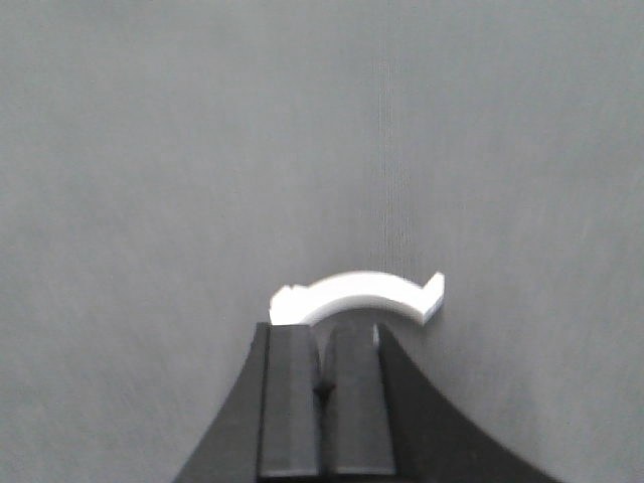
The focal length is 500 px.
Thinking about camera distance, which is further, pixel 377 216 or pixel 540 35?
pixel 540 35

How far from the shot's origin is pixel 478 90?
1.363ft

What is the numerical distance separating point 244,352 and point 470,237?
0.171m

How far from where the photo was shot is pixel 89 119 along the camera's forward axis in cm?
46.4

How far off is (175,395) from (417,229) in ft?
0.639

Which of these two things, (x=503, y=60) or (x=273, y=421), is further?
(x=503, y=60)

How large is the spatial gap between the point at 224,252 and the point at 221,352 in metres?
0.076

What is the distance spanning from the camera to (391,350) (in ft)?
0.335

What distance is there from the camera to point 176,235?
38.2cm

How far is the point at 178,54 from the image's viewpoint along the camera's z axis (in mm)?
498

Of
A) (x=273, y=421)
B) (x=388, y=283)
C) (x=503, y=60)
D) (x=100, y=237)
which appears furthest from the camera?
(x=503, y=60)

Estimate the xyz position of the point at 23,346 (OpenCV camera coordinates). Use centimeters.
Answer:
(-20.7, 8.4, 34.9)

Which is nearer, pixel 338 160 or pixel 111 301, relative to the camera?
pixel 111 301

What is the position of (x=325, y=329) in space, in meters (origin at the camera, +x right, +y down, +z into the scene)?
(0.003, 0.067, 0.319)

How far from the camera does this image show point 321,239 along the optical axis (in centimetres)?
36.2

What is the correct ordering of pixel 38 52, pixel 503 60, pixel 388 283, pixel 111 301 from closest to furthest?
1. pixel 388 283
2. pixel 111 301
3. pixel 503 60
4. pixel 38 52

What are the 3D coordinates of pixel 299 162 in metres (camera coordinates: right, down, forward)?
(-0.018, -0.051, 0.403)

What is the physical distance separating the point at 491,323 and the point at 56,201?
13.81 inches

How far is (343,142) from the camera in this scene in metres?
0.407

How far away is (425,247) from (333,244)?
64 millimetres

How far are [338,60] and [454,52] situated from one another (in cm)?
10.3

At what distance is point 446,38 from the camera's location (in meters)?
0.455

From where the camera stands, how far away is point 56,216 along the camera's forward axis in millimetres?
408
